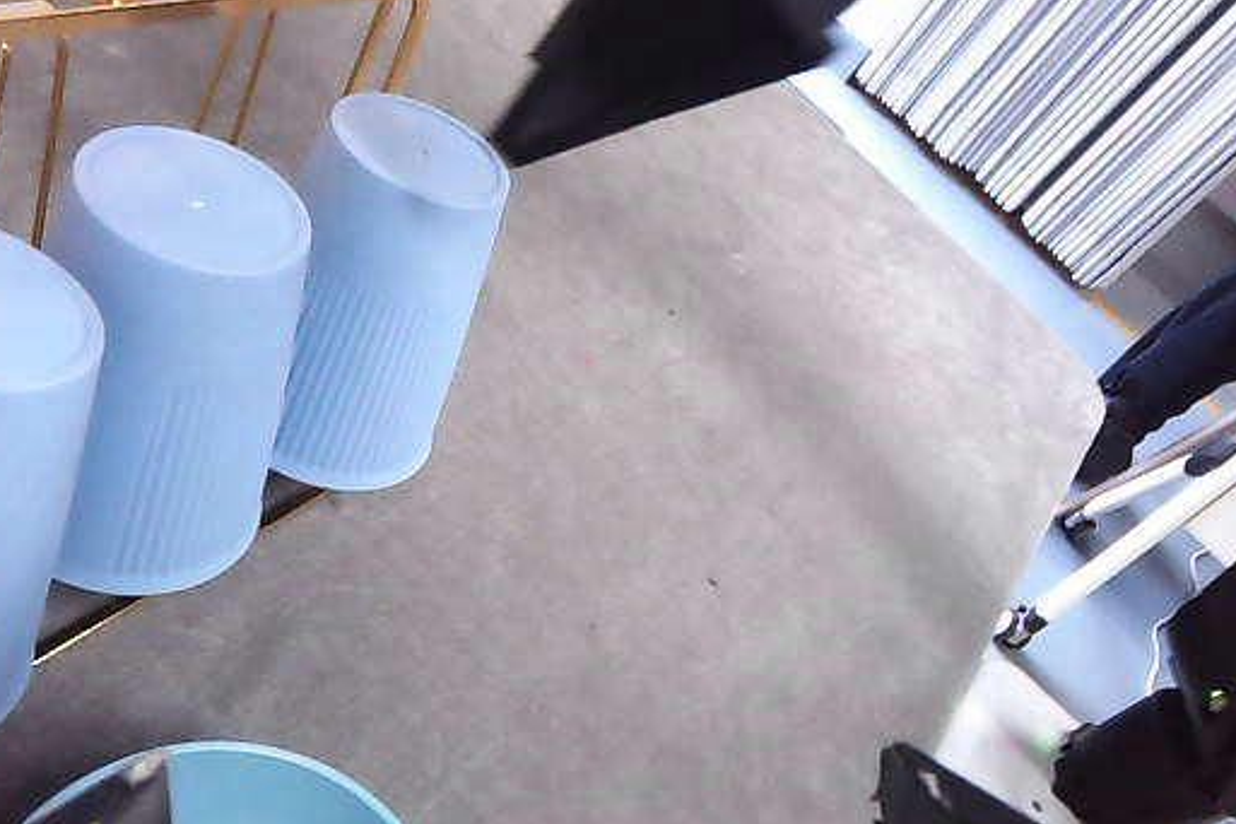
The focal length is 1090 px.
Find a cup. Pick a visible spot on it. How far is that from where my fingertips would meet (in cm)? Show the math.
Where the fingertips would meet: pixel (535, 784), depth ≈ 12.3 cm
Cup: pixel (184, 232), depth ≈ 25.7 cm
Forward = object depth - fingertip depth = 25.7 - 12.3 = 13.4 cm
Right of the fingertips ≈ -8.1 cm
Down from the fingertips ≈ -9.7 cm
Straight-line distance = sqrt(forward^2 + right^2 + down^2) = sqrt(13.4^2 + (-8.1)^2 + (-9.7)^2) = 18.4 cm
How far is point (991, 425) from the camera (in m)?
0.735
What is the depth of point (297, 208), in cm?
28.1
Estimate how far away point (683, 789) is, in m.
0.430
